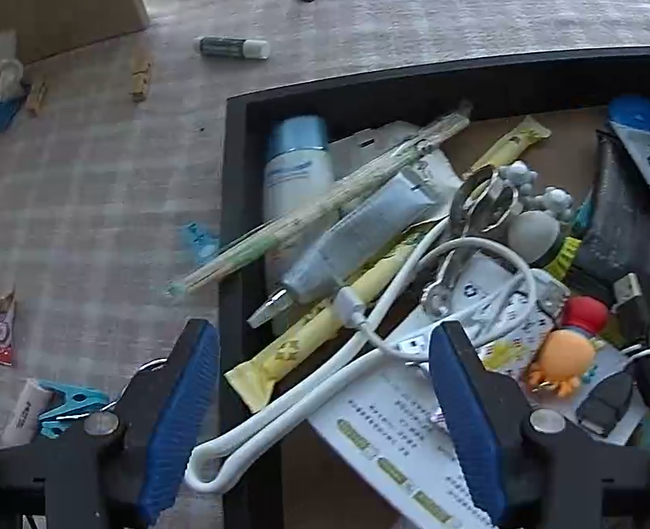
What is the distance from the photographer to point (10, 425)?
26.0cm

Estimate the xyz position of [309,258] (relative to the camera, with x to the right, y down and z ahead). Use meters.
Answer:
(-0.008, -0.003, 0.244)

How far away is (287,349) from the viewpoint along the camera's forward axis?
22.8 cm

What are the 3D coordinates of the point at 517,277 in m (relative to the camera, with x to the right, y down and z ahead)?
(0.087, 0.007, 0.205)

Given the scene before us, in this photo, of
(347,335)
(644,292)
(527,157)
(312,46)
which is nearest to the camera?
(644,292)

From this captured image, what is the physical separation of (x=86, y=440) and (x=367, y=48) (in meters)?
0.353

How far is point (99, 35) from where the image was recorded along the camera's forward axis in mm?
416

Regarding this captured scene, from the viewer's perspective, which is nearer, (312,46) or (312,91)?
(312,91)

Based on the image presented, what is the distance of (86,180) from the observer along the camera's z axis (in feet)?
1.145

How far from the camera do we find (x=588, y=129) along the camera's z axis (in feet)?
0.948

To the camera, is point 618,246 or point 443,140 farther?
point 443,140

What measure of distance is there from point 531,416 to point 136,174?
1.090ft

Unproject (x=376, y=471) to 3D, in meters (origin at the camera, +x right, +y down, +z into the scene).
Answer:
(0.021, 0.088, 0.189)

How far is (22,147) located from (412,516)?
438 millimetres

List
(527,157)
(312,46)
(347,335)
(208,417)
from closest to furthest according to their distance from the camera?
1. (347,335)
2. (208,417)
3. (527,157)
4. (312,46)

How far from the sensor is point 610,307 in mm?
194

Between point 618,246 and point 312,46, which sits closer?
point 618,246

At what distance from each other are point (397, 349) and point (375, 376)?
1.9 cm

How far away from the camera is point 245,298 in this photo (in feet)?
0.786

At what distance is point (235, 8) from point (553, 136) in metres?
0.309

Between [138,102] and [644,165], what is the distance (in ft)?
1.266

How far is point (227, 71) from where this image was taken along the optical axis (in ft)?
1.205

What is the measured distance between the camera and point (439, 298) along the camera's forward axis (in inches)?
8.66
